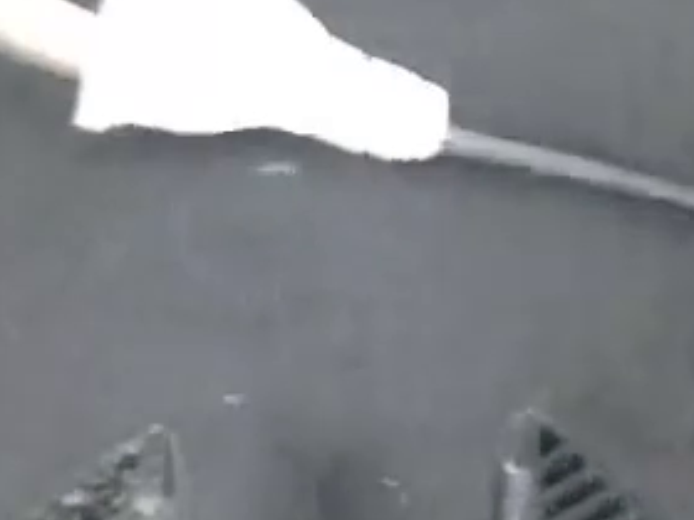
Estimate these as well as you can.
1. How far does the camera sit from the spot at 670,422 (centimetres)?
16.2 centimetres.
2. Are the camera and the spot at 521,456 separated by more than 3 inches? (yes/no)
Yes.
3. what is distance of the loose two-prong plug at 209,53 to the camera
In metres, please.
0.131 metres.
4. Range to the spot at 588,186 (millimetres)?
148 millimetres.
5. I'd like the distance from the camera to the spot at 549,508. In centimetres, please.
11.2 centimetres.
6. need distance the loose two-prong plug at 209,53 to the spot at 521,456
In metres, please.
0.058 metres.
